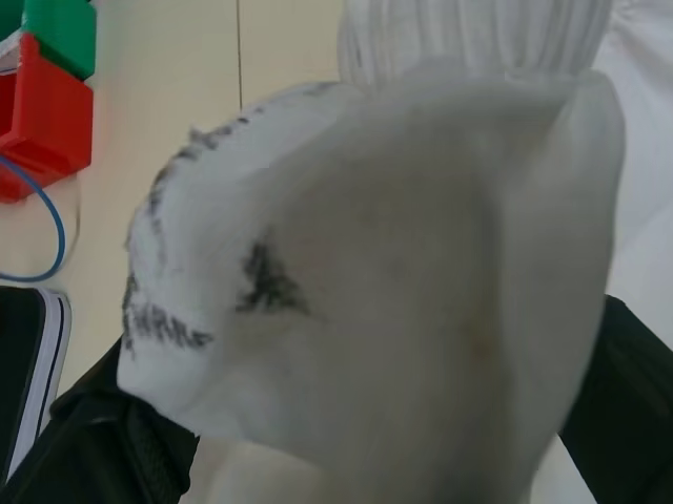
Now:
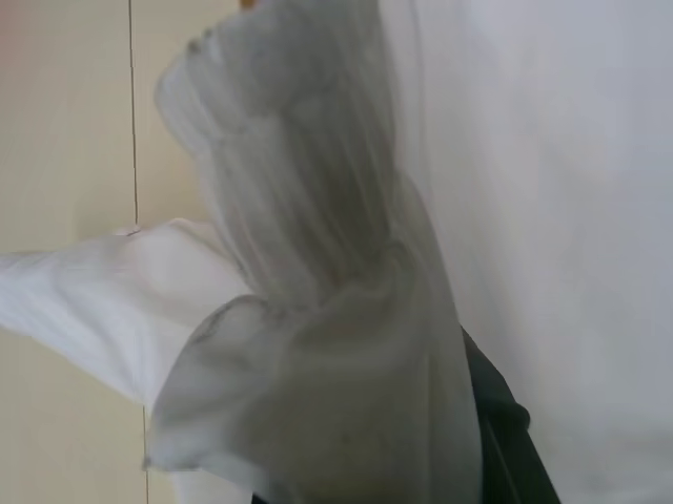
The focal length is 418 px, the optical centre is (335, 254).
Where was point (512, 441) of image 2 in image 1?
on the gripper
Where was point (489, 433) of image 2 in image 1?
on the gripper
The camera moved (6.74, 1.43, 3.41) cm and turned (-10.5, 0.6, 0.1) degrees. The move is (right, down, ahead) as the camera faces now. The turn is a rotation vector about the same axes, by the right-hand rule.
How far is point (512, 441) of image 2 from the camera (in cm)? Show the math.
Same point in image 1: it moves with the camera, so can't triangulate
Depth ≈ 6.1 cm
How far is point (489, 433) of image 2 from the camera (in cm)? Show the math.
Same point in image 1: it moves with the camera, so can't triangulate
Depth ≈ 6.3 cm
